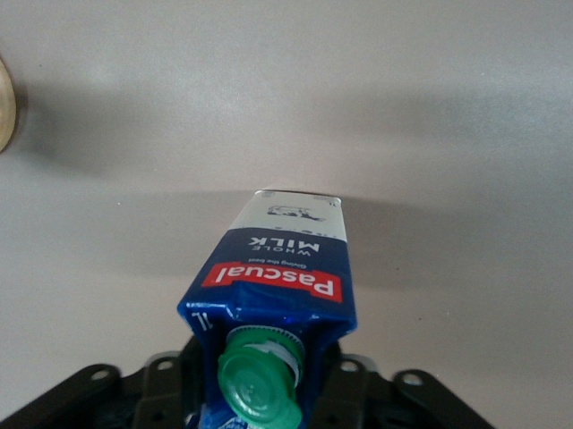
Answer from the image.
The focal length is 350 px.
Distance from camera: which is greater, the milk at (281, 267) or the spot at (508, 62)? the spot at (508, 62)
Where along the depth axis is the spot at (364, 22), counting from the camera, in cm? about 25.7 centimetres
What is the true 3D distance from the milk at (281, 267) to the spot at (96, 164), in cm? about 24.0 centimetres
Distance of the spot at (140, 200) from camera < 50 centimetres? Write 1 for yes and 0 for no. 1
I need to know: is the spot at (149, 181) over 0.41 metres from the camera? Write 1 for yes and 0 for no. 0
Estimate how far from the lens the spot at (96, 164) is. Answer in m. about 0.311 metres
